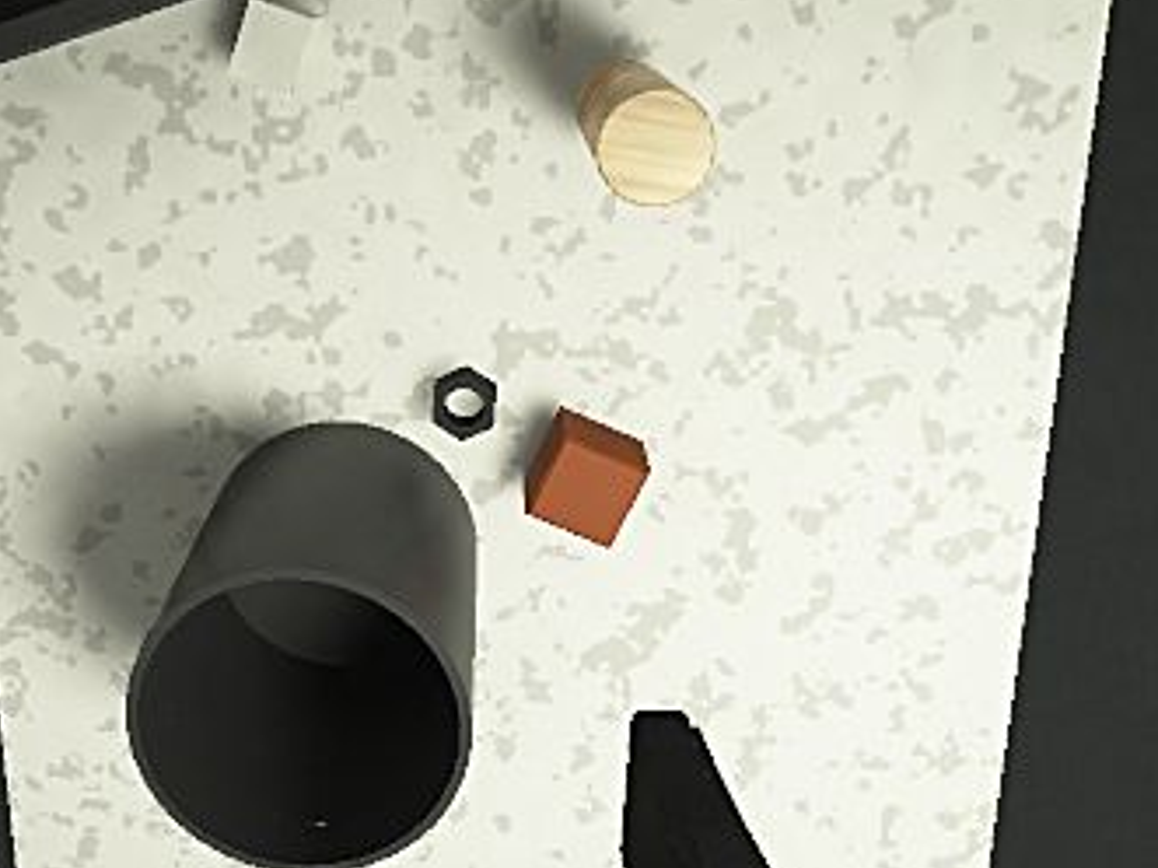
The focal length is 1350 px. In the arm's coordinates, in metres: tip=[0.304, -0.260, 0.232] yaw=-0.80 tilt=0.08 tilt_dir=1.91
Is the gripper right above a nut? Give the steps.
Nut: pixel (474, 421)
Where the gripper would land: (399, 261)
Offset right in the image ≈ 0.024 m
Offset up in the image ≈ -0.048 m
Image right, in the arm's axes = (cos(yaw), sin(yaw)) = (cos(-0.80), sin(-0.80)) = (0.697, -0.717)
Image up, in the arm's axes = (-sin(yaw), cos(yaw)) = (0.717, 0.697)
Move = offset right · image right + offset up · image up = 0.024 · (0.697, -0.717) + (-0.048) · (0.717, 0.697) = (-0.018, -0.051) m
New position = tip + move = (0.304, -0.260) + (-0.018, -0.051) = (0.286, -0.311) m
Length of the move = √((-0.018)² + (-0.051)²) = 0.054 m
Lined up (within 0.02 m)? 0.054 ≥ 0.02, so no
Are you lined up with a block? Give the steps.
Block: pixel (274, 43)
Where the gripper would land: (399, 261)
Offset right in the image ≈ -0.035 m
Offset up in the image ≈ 0.066 m
Image right, in the arm's axes = (cos(yaw), sin(yaw)) = (cos(-0.80), sin(-0.80)) = (0.697, -0.717)
Image up, in the arm's axes = (-sin(yaw), cos(yaw)) = (0.717, 0.697)
Move = offset right · image right + offset up · image up = -0.035 · (0.697, -0.717) + 0.066 · (0.717, 0.697) = (0.023, 0.071) m
New position = tip + move = (0.304, -0.260) + (0.023, 0.071) = (0.327, -0.189) m
Length of the move = √(0.023² + 0.071²) = 0.075 m
Lined up (within 0.02 m)? 0.075 ≥ 0.02, so no
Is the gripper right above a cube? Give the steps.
Cube: pixel (585, 477)
Where the gripper would land: (399, 261)
Offset right in the image ≈ 0.058 m
Offset up in the image ≈ -0.058 m
Image right, in the arm's axes = (cos(yaw), sin(yaw)) = (cos(-0.80), sin(-0.80)) = (0.697, -0.717)
Image up, in the arm's axes = (-sin(yaw), cos(yaw)) = (0.717, 0.697)
Move = offset right · image right + offset up · image up = 0.058 · (0.697, -0.717) + (-0.058) · (0.717, 0.697) = (-0.001, -0.082) m
New position = tip + move = (0.304, -0.260) + (-0.001, -0.082) = (0.303, -0.342) m
Length of the move = √((-0.001)² + (-0.082)²) = 0.082 m
Lined up (within 0.02 m)? 0.082 ≥ 0.02, so no
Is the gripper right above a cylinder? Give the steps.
Cylinder: pixel (645, 134)
Where the gripper would land: (399, 261)
Offset right in the image ≈ 0.062 m
Offset up in the image ≈ 0.051 m
Image right, in the arm's axes = (cos(yaw), sin(yaw)) = (cos(-0.80), sin(-0.80)) = (0.697, -0.717)
Image up, in the arm's axes = (-sin(yaw), cos(yaw)) = (0.717, 0.697)
Move = offset right · image right + offset up · image up = 0.062 · (0.697, -0.717) + 0.051 · (0.717, 0.697) = (0.080, -0.009) m
New position = tip + move = (0.304, -0.260) + (0.080, -0.009) = (0.384, -0.269) m
Length of the move = √(0.080² + (-0.009)²) = 0.081 m
Lined up (within 0.02 m)? 0.081 ≥ 0.02, so no
